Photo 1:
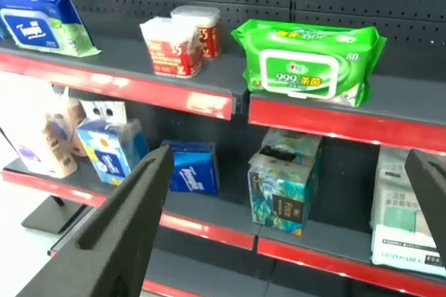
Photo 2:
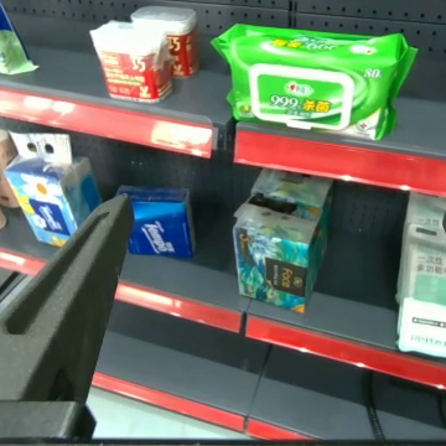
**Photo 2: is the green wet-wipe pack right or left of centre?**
Right

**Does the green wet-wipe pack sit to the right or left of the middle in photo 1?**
Right

